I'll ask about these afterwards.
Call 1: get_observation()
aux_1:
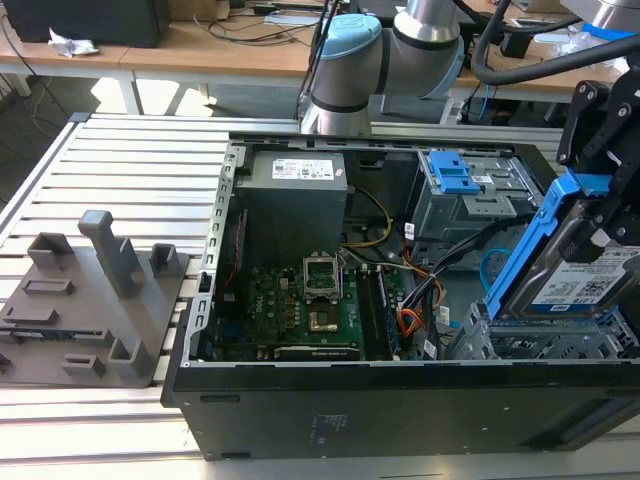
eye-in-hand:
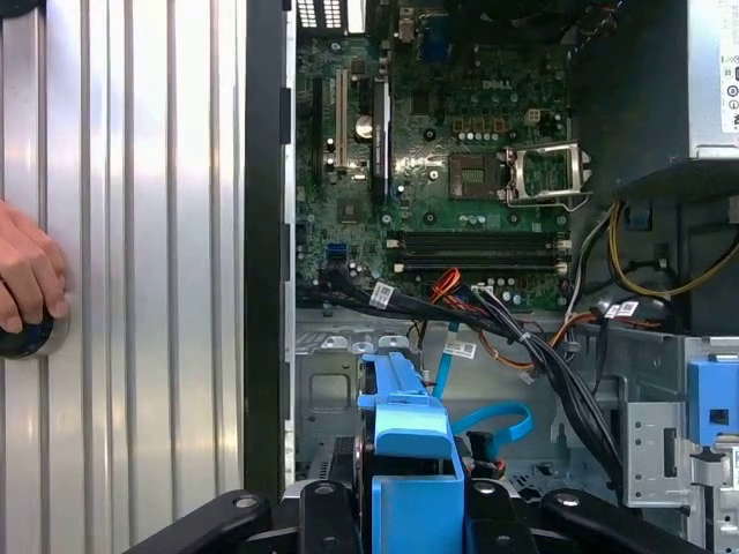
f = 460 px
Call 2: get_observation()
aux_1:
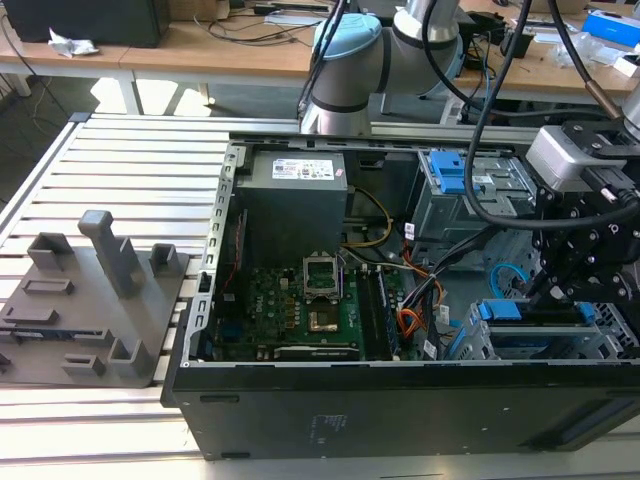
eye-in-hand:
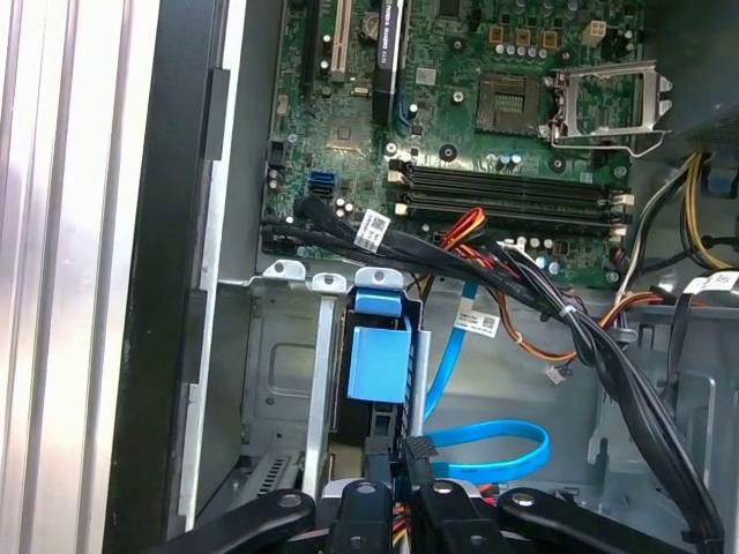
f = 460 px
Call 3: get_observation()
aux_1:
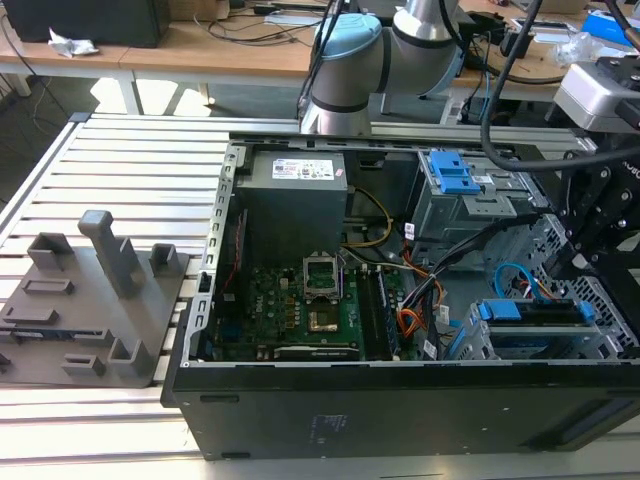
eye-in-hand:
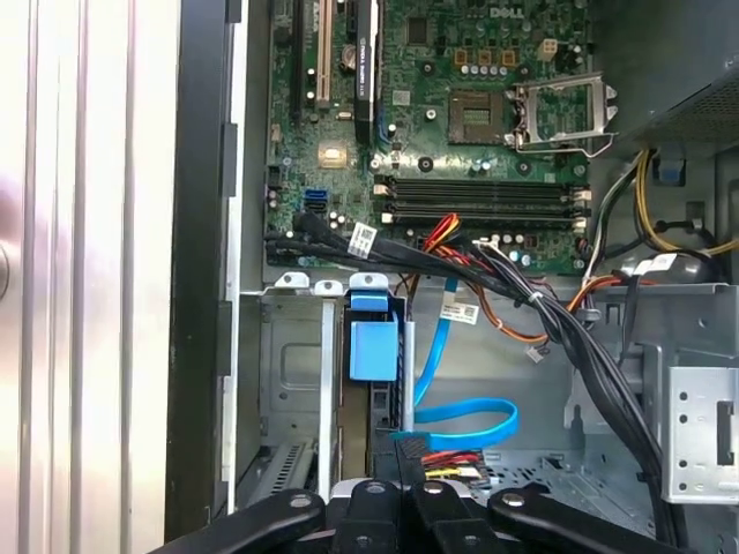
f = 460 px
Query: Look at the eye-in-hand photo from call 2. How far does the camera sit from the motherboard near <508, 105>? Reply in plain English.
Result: Measured from the camera, the motherboard near <508, 105> is 0.310 m away.
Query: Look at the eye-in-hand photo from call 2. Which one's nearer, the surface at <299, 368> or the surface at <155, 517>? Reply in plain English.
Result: Between the surface at <155, 517> and the surface at <299, 368>, the nearer to the camera turns out to be the surface at <155, 517>.
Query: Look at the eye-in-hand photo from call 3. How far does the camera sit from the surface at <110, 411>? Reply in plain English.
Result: The picture puts the surface at <110, 411> at a depth of 0.360 m.
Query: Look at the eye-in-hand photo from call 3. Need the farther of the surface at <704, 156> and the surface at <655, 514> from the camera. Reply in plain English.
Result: Between the surface at <704, 156> and the surface at <655, 514>, the greater distance from the camera belongs to the surface at <704, 156>.
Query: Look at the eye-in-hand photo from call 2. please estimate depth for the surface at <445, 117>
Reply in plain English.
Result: The camera is separated from the surface at <445, 117> by 0.310 m.
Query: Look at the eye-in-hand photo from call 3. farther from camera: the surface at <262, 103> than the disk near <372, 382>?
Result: Yep
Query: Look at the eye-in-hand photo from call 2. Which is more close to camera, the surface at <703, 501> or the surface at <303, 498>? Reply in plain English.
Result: Of the surface at <703, 501> and the surface at <303, 498>, the shallower in depth is the surface at <303, 498>.
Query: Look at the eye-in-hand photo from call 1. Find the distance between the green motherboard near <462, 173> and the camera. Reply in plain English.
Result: Looking through the camera, the green motherboard near <462, 173> is about 0.408 m away.
